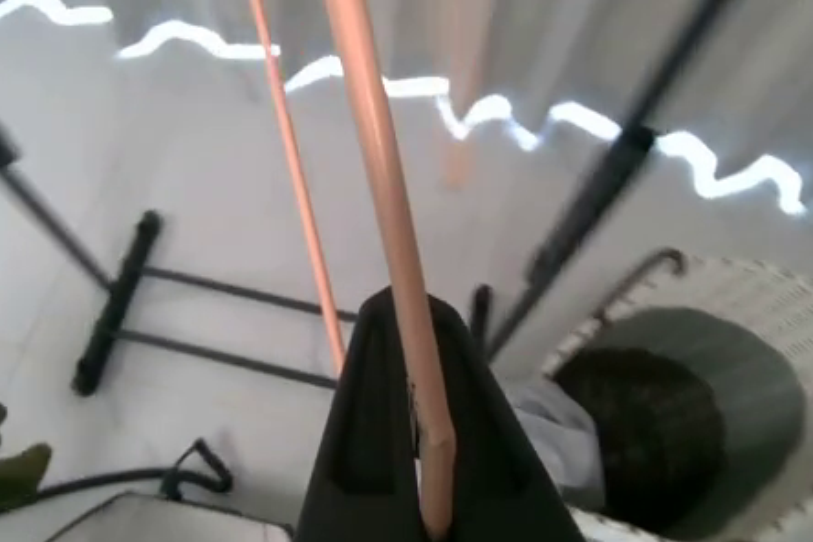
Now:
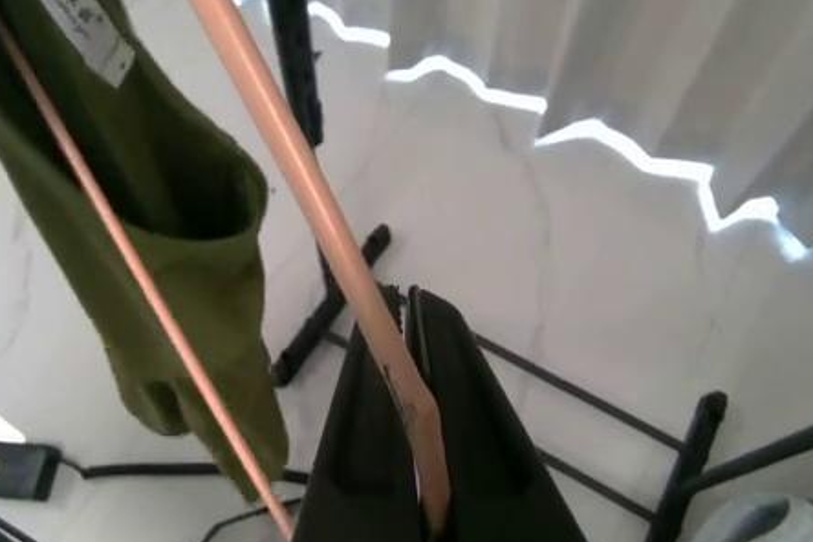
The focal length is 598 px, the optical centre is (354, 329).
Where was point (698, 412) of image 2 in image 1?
[471, 307]
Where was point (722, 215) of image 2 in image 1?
[459, 121]
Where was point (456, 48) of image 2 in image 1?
[183, 11]
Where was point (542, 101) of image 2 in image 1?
[277, 48]
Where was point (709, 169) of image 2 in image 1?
[443, 81]
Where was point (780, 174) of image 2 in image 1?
[493, 74]
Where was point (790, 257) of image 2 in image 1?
[525, 145]
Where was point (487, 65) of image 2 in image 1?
[217, 22]
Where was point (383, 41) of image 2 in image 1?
[106, 17]
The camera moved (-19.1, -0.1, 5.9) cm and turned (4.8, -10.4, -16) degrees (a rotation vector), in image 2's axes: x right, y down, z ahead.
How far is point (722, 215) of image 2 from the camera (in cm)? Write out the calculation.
In image 1: (459, 121)
Lens distortion: small
Corrected for the turn = (459, 121) rotated by (-4.8, 10.4, 16) degrees = (620, 218)
Disparity in x = 620 - 722 = -102 px
Pixels from centre = 620 - 354 = 266 px
Depth = (focal length * move right - pixels from centre * move ahead) / disparity = (598 * (-19.1) - 266 * 5.9) / (-102) = (-11421.8 - 1569.4) / (-102) = -12991.2 / (-102) = 127.4 cm
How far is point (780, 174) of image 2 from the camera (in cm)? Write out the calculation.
In image 1: (493, 74)
Lens distortion: too large to triangulate
Depth by eye ≈ 114.5 cm
